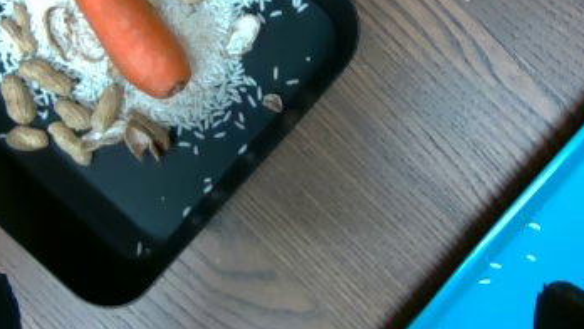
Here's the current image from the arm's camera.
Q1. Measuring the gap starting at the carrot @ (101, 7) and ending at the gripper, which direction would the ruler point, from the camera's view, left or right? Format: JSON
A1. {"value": "right"}

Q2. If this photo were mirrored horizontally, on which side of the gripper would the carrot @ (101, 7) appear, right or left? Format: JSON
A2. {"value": "right"}

